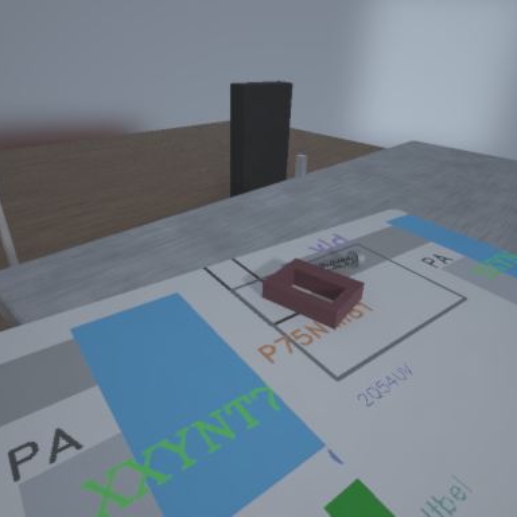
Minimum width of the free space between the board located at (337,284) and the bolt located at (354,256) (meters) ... 0.005 m
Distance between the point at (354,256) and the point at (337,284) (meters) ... 0.066 m
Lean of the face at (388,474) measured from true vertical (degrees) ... 90°
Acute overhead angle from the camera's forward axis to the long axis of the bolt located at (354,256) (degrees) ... 60°
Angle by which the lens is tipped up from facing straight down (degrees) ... 61°
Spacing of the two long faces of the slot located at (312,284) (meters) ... 0.027 m
